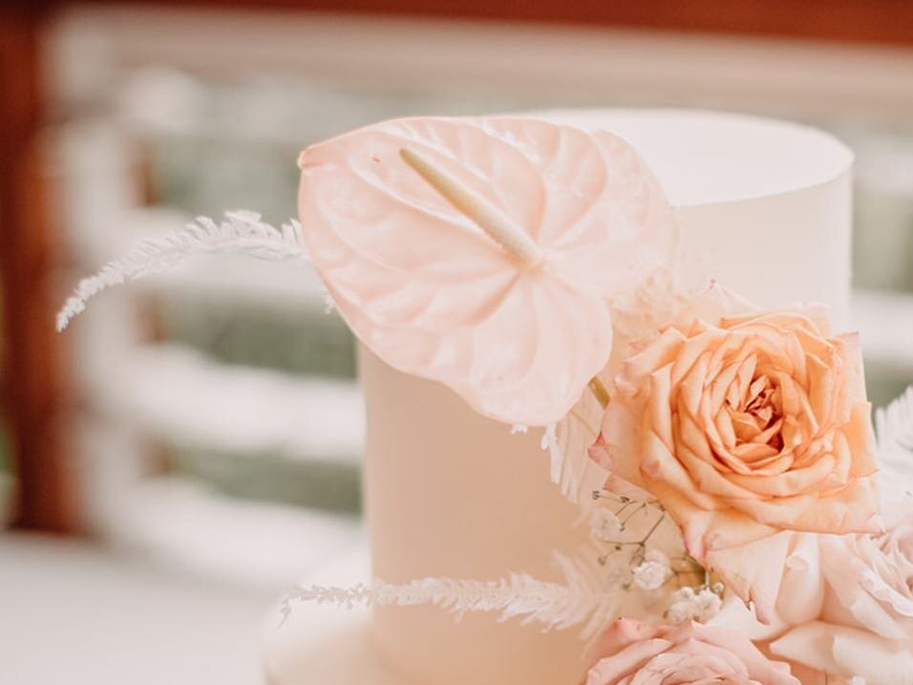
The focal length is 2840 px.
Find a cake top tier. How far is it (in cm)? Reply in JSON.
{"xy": [501, 472], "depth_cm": 70.8}
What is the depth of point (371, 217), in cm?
66.4
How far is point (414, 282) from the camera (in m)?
0.663
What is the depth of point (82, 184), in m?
1.377
